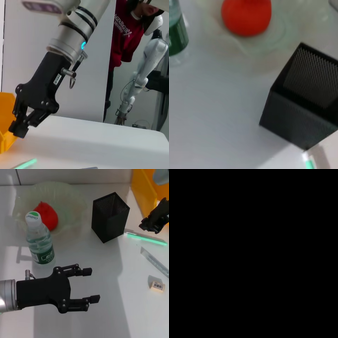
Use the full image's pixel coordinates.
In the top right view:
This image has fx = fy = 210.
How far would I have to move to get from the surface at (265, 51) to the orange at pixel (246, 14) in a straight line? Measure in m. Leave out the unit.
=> 0.068
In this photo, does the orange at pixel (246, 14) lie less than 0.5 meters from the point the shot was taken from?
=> yes
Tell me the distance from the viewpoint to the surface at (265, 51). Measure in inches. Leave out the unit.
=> 14.4
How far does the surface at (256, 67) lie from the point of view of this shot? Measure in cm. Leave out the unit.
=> 34.7
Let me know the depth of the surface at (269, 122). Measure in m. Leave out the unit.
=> 0.264
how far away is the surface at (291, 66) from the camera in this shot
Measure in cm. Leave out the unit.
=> 26.0
